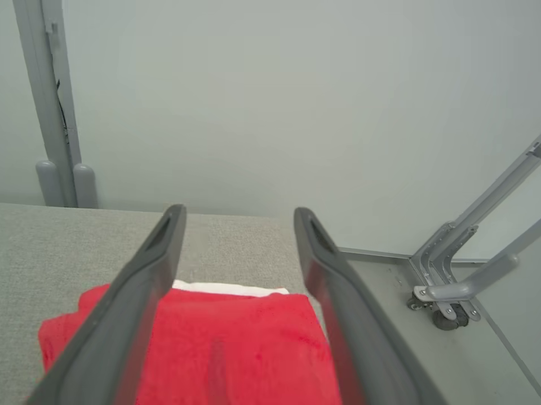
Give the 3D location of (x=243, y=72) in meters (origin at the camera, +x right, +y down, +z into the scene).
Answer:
(-0.050, -0.239, 0.504)

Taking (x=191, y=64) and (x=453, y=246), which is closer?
(x=191, y=64)

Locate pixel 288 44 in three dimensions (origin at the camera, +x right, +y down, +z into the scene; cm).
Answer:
(3.3, -28.0, 49.0)

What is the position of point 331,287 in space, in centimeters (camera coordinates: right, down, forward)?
(1.6, 2.2, 7.5)

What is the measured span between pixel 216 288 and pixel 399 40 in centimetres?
55.3

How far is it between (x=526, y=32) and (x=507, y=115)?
0.647 feet

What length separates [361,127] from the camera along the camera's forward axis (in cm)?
63.7

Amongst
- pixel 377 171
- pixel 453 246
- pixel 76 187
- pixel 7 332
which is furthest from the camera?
pixel 453 246

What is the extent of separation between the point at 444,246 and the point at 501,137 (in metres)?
0.34

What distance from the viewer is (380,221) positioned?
0.87m

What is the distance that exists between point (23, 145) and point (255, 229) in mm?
491

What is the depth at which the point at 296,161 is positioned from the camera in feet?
2.16

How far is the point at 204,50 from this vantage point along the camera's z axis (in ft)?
1.52

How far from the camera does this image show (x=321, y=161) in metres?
0.68

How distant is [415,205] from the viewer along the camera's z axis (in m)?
0.85

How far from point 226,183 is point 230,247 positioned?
1.073 feet

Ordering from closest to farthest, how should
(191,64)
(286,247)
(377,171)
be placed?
(286,247)
(191,64)
(377,171)

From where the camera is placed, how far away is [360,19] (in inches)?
19.30

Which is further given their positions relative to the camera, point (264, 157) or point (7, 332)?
point (264, 157)

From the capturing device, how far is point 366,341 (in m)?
0.06

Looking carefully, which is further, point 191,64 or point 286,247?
point 191,64

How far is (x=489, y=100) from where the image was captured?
2.185ft

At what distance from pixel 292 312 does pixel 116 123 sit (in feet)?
1.58
